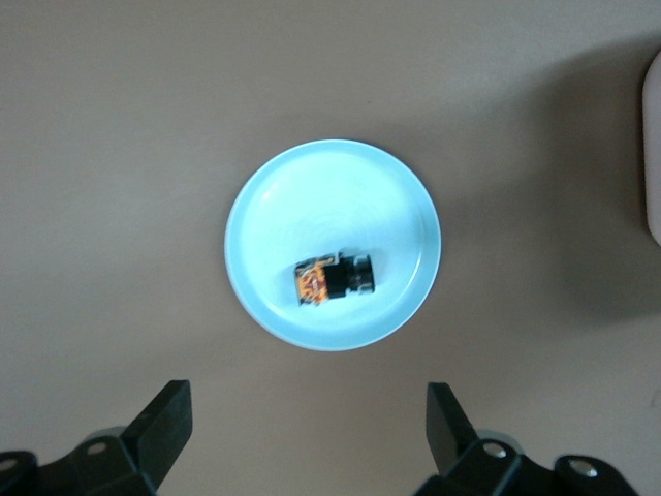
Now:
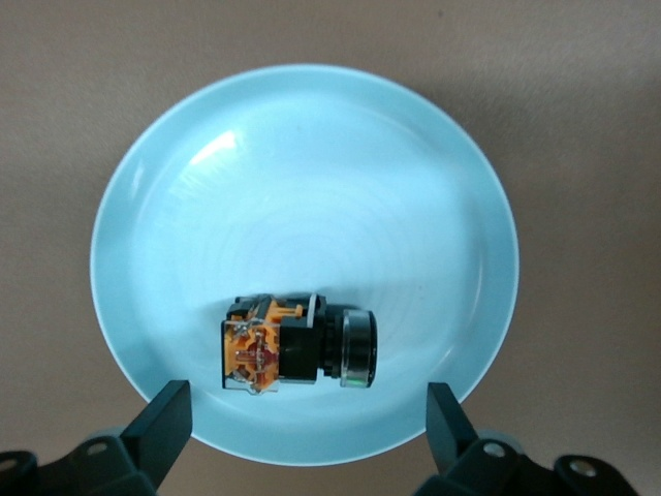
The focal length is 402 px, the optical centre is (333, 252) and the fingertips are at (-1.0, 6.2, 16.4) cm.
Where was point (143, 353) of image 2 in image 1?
[254, 300]
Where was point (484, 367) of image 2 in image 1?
[433, 276]
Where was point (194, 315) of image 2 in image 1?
[276, 277]
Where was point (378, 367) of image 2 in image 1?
[379, 288]
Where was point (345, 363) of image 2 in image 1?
[358, 281]
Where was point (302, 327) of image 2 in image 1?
[334, 264]
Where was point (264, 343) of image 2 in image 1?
[316, 278]
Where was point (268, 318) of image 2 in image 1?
[315, 266]
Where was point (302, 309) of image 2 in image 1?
[332, 258]
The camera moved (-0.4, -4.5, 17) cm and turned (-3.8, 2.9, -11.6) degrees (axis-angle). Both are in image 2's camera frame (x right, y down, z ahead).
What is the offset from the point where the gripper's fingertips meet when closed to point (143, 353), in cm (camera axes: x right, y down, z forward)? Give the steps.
In image 1: (254, 300)
Lens distortion: small
Without the rotation = (254, 300) rotated by (3.8, -2.9, 11.6) degrees = (228, 255)
Shift in y = 255 - 353 = -98 px
Pixels from centre = 255 - 252 = 3 px
Depth = (focal length · move down - pixels from centre · move ahead) / shift = (402 · (-4.5) - 3 · 17) / (-98) = (-1809 - 51) / (-98) = -1860 / (-98) = 19.0 cm
Right of the camera = (x - centre x) · depth / focal length = (143 - 333) · 19.0 / 402 = -9.0 cm
Down from the camera = (y - centre y) · depth / focal length = (353 - 252) · 19.0 / 402 = 4.8 cm
From the fingertips = (right, down, depth) - fingertips = (-9.0, 4.8, 19.0) - (-1.0, 6.2, 16.4) = (-8.0, -1.4, 2.6) cm
Between the fingers? no
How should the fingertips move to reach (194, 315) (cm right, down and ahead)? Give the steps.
In image 1: (276, 277)
Lens distortion: small
Without the rotation = (276, 277) rotated by (3.8, -2.9, 11.6) degrees = (254, 236)
Shift in y = 236 - 315 = -79 px
Pixels from centre = 236 - 252 = -16 px
Depth = (focal length · move down - pixels from centre · move ahead) / shift = (402 · (-4.5) - (-16) · 17) / (-79) = (-1809 - (-272)) / (-79) = -1537 / (-79) = 19.5 cm
Right of the camera = (x - centre x) · depth / focal length = (194 - 333) · 19.5 / 402 = -6.7 cm
Down from the camera = (y - centre y) · depth / focal length = (315 - 252) · 19.5 / 402 = 3.1 cm
From the fingertips = (right, down, depth) - fingertips = (-6.7, 3.1, 19.5) - (-1.0, 6.2, 16.4) = (-5.7, -3.1, 3.1) cm
Between the fingers? no
